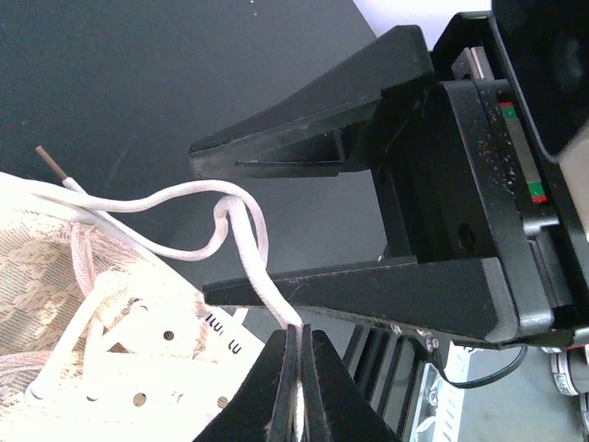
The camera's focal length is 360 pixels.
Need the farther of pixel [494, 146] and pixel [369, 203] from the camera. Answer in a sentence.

Of the two, pixel [494, 146] and pixel [369, 203], the farther is pixel [369, 203].

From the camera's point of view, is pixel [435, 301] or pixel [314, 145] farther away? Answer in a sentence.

Ranking pixel [314, 145] and pixel [435, 301] by depth, the farther comes out as pixel [314, 145].

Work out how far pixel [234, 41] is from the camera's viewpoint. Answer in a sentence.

The distance from the camera to pixel [234, 41] is 30.9 centimeters.

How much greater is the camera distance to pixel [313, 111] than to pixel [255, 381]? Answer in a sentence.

Along the viewing axis, pixel [313, 111] lies beyond pixel [255, 381] by 4.2 centimeters.

